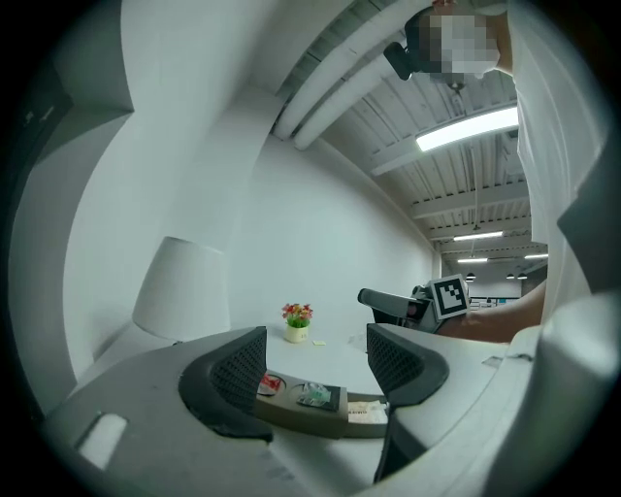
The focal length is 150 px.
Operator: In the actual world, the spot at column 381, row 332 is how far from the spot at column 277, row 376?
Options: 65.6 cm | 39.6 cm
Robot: 39.6 cm
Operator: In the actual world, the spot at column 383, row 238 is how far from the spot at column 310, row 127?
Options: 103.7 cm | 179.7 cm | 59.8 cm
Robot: 179.7 cm
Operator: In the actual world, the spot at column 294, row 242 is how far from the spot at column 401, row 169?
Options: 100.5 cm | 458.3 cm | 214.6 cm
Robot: 214.6 cm
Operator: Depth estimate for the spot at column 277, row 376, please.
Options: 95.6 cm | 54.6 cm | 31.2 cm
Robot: 31.2 cm
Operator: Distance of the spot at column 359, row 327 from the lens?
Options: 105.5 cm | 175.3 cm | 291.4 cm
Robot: 175.3 cm
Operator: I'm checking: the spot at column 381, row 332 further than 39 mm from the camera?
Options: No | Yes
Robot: Yes
